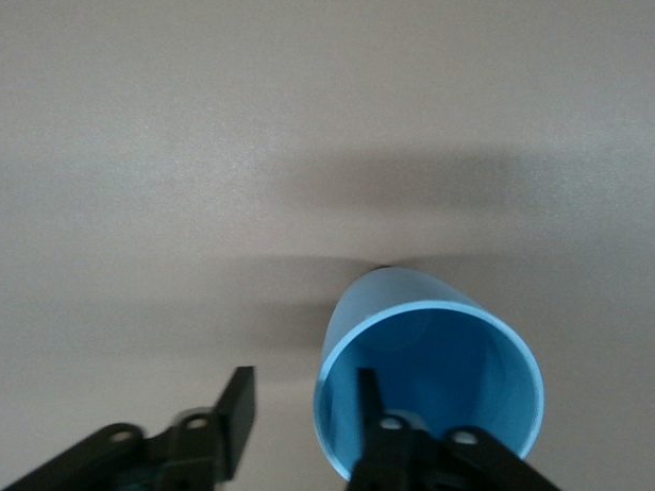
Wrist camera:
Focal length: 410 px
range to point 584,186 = 22 cm
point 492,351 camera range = 17 cm
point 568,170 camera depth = 22 cm
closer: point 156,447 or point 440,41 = point 156,447
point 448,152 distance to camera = 22 cm
